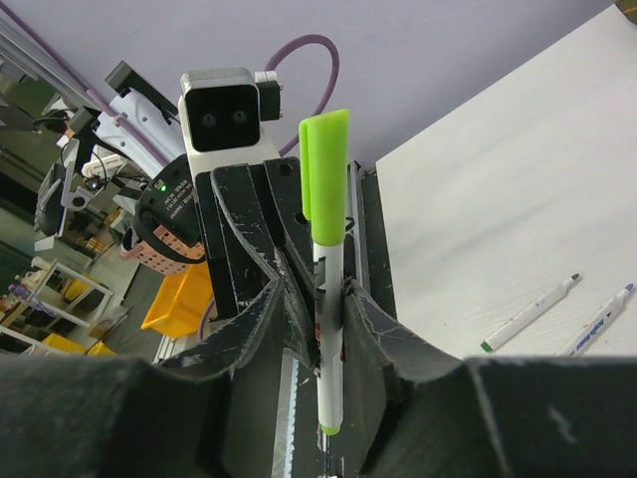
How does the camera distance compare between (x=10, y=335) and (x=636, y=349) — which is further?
(x=10, y=335)

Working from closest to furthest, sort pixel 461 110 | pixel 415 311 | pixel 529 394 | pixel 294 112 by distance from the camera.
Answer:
1. pixel 529 394
2. pixel 415 311
3. pixel 461 110
4. pixel 294 112

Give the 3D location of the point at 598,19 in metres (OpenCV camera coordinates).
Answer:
(0.398, -0.314, 0.548)

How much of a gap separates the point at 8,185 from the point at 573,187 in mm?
5508

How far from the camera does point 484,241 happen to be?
463 millimetres

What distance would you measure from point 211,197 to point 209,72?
0.230ft

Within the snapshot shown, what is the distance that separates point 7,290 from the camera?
3894 mm

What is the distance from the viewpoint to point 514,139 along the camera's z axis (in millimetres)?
526

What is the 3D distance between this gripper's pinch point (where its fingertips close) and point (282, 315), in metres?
0.046

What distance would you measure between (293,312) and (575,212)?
377 millimetres

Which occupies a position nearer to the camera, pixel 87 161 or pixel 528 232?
pixel 528 232

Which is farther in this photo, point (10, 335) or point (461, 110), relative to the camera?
point (10, 335)

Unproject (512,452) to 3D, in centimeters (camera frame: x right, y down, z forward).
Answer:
(1.5, 1.7, 3.0)

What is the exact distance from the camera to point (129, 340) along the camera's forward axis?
3.384 metres

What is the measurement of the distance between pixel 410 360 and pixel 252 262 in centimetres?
15.0

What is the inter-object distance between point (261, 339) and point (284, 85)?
26.47 inches

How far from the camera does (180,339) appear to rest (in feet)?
2.801

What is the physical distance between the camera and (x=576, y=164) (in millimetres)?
436

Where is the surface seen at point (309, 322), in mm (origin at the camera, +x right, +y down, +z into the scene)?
(-4, 32, 154)

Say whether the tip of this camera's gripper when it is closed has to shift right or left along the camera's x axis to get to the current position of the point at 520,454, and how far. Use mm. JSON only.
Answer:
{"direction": "right", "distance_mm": 18}

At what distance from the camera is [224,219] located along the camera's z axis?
0.213m

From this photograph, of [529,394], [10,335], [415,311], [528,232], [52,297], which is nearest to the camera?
[529,394]

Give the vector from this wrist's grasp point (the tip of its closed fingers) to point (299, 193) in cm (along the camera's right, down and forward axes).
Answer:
(-0.9, -4.2, 6.1)

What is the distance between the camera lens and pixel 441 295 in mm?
461

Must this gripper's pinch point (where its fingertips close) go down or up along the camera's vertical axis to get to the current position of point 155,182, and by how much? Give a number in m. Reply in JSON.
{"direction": "up", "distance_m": 0.058}

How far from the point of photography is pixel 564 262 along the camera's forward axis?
0.381m

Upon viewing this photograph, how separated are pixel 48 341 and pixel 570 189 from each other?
434.5 cm
